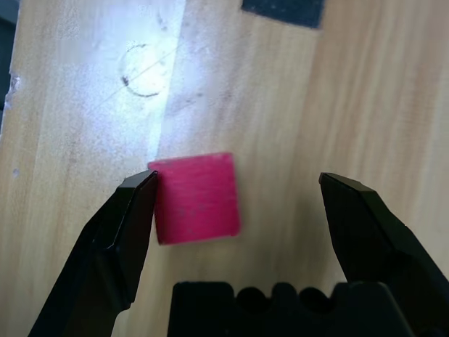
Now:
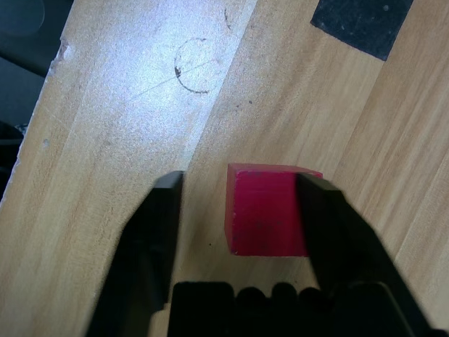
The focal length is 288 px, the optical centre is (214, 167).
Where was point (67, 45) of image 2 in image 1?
[17, 77]
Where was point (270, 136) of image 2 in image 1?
[226, 123]
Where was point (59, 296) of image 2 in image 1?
hidden
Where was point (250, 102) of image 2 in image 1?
[200, 94]
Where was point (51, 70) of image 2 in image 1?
[6, 103]
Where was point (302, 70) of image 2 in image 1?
[242, 54]
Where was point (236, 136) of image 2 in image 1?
[193, 129]
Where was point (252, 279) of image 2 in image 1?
[238, 264]
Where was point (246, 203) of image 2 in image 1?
moved
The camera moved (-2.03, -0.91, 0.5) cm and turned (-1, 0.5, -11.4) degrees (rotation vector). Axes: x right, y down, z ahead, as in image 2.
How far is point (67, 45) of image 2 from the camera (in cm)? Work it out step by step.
Match in image 1: (17, 77)
Lens distortion: small
With the camera's turn undone = (17, 77) rotated by (1, -0.5, 11.4) degrees = (34, 33)
Disparity in x = 34 - 67 = -33 px
Pixels from centre = 34 - 214 = -180 px
Depth = (focal length * move right - pixels from centre * move ahead) / disparity = (288 * (-2.03) - (-180) * 0.5) / (-33) = (-584.64 - (-90)) / (-33) = -494.64 / (-33) = 15.0 cm
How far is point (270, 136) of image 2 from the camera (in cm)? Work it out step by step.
Match in image 1: (226, 123)
Lens distortion: small
With the camera's turn undone = (226, 123) rotated by (1, -0.5, 11.4) degrees = (233, 121)
Disparity in x = 233 - 270 = -37 px
Pixels from centre = 233 - 214 = 19 px
Depth = (focal length * move right - pixels from centre * move ahead) / disparity = (288 * (-2.03) - 19 * 0.5) / (-37) = (-584.64 - 9.5) / (-37) = -594.14 / (-37) = 16.1 cm
